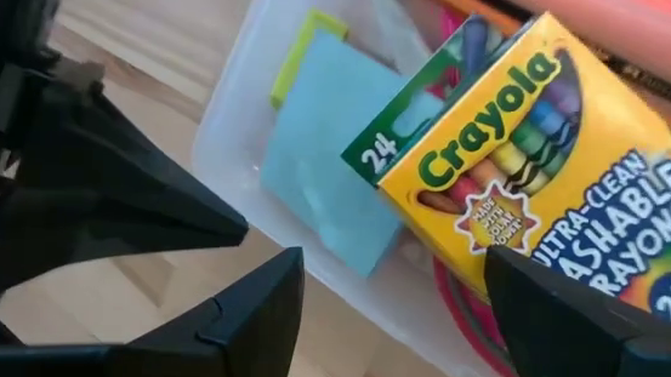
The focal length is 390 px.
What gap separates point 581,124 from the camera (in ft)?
0.33

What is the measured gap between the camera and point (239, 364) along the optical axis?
0.208ft

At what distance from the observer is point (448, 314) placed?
0.17 meters

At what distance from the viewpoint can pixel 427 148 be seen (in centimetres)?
10.4

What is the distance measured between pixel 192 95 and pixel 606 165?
0.633ft

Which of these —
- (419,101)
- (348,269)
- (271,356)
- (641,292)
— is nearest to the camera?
(271,356)

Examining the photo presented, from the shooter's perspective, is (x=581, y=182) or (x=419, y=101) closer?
(x=581, y=182)

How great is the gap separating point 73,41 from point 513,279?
0.28 m

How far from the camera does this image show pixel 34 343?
0.31m

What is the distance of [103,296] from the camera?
26.7 cm

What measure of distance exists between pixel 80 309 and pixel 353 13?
0.868ft

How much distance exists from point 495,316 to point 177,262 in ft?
0.61

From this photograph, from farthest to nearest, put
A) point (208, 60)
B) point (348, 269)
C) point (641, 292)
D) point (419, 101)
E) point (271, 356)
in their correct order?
point (208, 60) → point (348, 269) → point (419, 101) → point (641, 292) → point (271, 356)

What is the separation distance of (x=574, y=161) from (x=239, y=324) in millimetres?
93

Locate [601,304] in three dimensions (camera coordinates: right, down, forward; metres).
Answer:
(0.048, 0.021, 0.067)

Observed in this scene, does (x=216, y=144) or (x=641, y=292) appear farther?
(x=216, y=144)

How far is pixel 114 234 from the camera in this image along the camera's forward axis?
135 mm

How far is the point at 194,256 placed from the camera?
22.3cm

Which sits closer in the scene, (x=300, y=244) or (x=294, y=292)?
(x=294, y=292)

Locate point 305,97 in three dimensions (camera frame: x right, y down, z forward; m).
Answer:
(-0.013, -0.040, 0.173)

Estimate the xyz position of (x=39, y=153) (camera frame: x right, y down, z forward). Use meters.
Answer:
(-0.079, -0.009, 0.109)

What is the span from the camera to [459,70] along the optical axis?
0.431ft

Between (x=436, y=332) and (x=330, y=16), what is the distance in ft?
0.49
